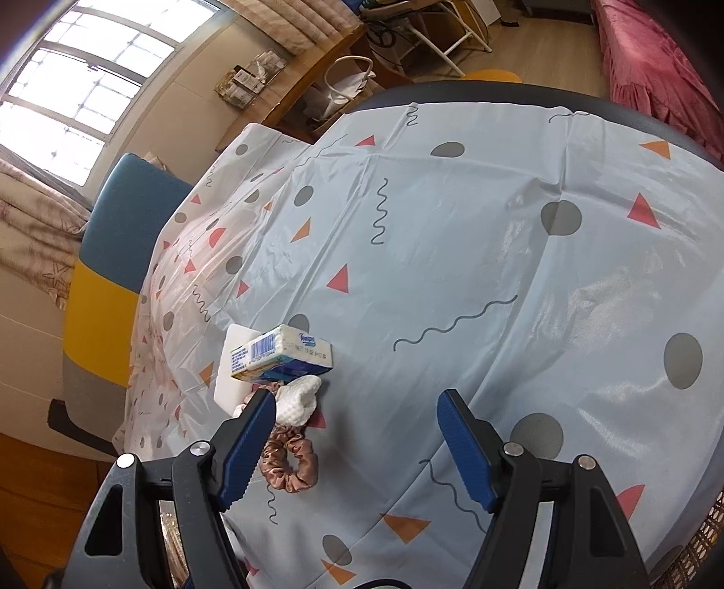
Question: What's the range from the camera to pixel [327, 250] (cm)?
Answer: 26.5 cm

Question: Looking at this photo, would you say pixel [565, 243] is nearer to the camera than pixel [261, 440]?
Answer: no

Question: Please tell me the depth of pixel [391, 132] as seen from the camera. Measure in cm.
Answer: 25.8 cm

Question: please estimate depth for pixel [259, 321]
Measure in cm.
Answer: 30.2 cm

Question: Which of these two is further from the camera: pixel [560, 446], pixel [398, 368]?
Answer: pixel [398, 368]

